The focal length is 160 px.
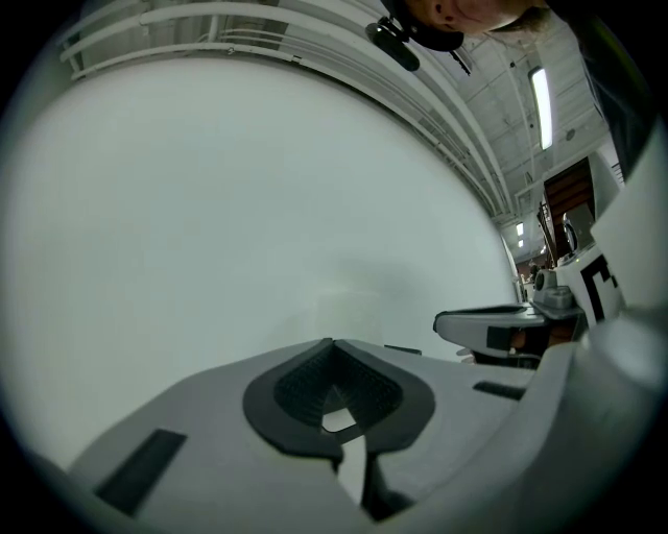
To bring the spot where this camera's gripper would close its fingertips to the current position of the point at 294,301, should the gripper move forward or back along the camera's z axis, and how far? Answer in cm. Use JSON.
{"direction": "forward", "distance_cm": 11.9}

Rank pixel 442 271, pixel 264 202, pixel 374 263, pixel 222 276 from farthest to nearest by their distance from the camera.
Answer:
pixel 442 271
pixel 374 263
pixel 264 202
pixel 222 276

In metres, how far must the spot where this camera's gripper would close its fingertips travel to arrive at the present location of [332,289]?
0.15

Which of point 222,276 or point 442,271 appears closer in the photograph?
point 222,276

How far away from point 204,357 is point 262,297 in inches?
4.53

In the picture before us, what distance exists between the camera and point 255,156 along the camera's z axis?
0.26m

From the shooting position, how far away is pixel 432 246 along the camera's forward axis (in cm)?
47.8

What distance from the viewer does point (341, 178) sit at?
13.77 inches

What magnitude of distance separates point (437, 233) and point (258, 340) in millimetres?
640

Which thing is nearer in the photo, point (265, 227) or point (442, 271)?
point (265, 227)

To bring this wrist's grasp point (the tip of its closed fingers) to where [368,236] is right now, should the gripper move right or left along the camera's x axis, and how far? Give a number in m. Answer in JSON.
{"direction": "right", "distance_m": 0.069}

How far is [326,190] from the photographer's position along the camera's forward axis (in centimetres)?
31.6

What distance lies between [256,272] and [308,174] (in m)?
0.23

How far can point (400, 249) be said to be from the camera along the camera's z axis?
14.92 inches

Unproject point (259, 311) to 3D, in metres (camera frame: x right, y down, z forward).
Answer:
(-0.104, 0.064, 0.203)

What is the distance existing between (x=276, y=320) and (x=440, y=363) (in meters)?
0.20

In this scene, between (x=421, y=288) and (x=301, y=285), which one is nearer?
(x=301, y=285)

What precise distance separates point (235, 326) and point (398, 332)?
303mm

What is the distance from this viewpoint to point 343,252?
0.963 feet

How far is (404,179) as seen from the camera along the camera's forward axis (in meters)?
0.51

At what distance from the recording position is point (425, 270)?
417mm

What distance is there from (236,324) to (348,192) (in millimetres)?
340

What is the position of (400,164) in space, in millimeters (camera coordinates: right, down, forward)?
(268, -411, 544)

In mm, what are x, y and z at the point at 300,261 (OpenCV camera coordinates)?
(-55, -7, 250)

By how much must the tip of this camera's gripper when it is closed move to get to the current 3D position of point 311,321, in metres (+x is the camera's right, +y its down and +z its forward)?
(-0.042, 0.033, 0.121)

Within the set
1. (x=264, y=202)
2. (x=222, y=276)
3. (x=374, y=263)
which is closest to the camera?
(x=222, y=276)

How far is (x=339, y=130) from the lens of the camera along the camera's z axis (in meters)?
0.42
